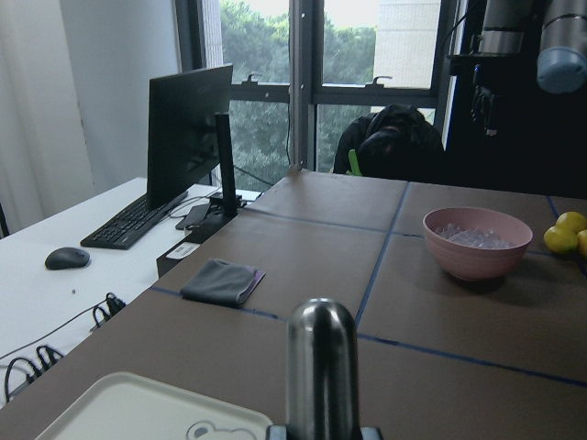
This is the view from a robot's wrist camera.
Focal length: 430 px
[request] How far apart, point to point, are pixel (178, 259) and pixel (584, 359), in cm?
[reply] 72.0 centimetres
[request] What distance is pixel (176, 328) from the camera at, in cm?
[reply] 65.6 centimetres
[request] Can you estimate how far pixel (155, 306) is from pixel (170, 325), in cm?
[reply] 6.7 centimetres
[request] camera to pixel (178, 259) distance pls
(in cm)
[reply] 89.2 centimetres
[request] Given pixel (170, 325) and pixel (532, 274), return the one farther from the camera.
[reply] pixel (532, 274)
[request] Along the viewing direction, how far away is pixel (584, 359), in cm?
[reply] 58.1 centimetres
